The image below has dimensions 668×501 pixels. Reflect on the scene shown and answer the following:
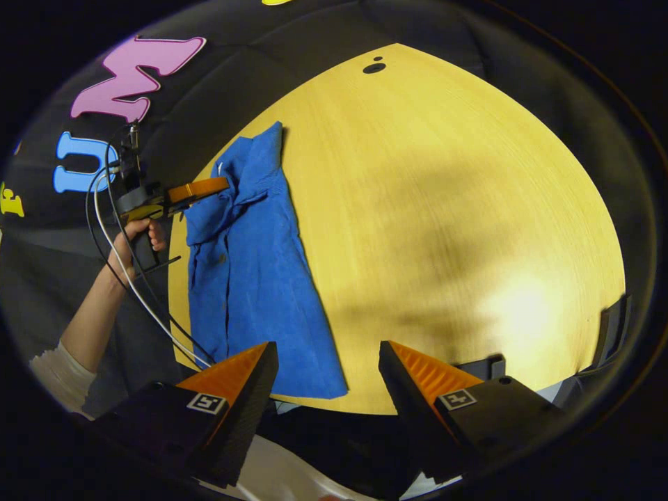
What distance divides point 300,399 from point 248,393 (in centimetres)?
25.9

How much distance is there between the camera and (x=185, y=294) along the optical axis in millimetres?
574

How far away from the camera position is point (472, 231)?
0.193 meters

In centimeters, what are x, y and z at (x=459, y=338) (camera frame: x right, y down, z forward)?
(12.5, 9.6, 17.8)

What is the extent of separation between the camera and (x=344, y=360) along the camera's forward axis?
242mm

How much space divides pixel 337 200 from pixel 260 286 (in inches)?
7.52

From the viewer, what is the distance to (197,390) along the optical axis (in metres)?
0.068

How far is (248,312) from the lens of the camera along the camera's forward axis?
344 mm

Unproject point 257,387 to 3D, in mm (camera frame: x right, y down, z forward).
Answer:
(-38, 79, 88)

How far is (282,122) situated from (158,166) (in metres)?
0.512

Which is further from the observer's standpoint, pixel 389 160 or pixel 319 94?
pixel 319 94

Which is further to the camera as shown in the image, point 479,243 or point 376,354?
point 376,354

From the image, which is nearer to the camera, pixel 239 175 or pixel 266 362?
pixel 266 362

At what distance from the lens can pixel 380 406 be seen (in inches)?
7.91

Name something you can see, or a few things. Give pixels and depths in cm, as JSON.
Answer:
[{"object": "table", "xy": [443, 229], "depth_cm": 21.1}, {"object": "jacket", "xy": [252, 271], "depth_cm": 35.6}]

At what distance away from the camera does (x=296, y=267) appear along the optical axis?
0.991 ft

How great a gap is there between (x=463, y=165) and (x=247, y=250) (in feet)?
1.200

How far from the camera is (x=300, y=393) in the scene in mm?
255
